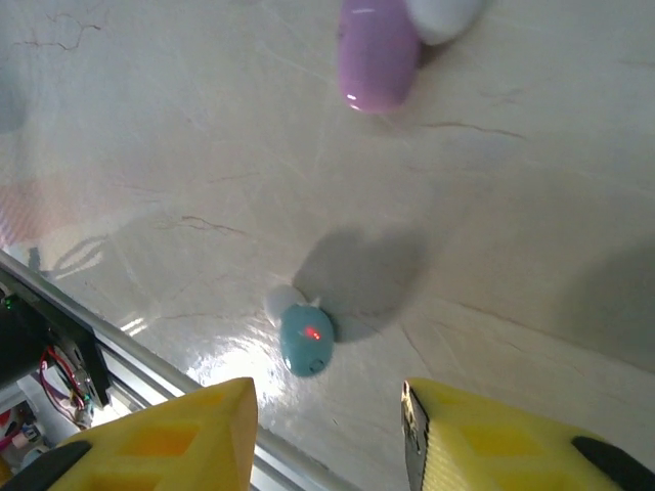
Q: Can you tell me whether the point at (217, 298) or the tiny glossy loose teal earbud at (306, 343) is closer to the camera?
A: tiny glossy loose teal earbud at (306, 343)
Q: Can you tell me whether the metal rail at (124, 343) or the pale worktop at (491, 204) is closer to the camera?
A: pale worktop
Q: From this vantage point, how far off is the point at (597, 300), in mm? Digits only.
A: 71
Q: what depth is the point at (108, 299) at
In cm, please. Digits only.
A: 22.5
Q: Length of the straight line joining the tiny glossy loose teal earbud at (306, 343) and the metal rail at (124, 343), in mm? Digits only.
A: 178
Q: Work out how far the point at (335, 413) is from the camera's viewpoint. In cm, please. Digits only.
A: 13.5
